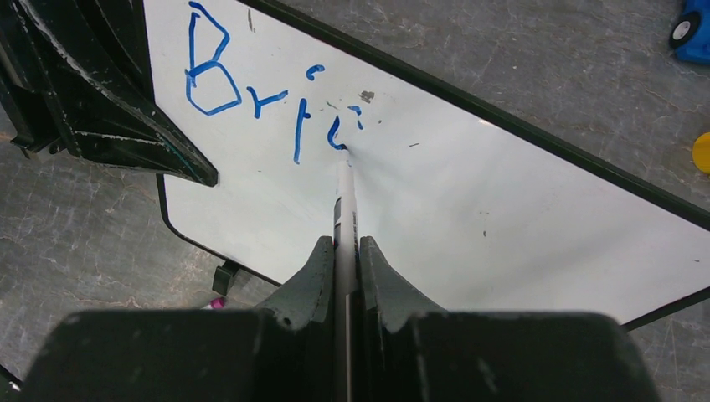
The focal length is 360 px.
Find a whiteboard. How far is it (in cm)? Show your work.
Location: (501, 228)
Opposite edges: (154, 92), (630, 319)
Size in the image = √((630 - 154)² + (319 - 92)²) = 527 px
Real size ≈ 28.7 cm
Depth = focal length × real size / size in the image = 360 × 28.7 / 527 = 19.6 cm
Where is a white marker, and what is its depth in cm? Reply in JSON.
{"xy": [346, 207], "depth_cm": 15.1}
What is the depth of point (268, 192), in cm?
22.2
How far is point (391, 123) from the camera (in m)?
0.162
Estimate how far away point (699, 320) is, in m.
0.318
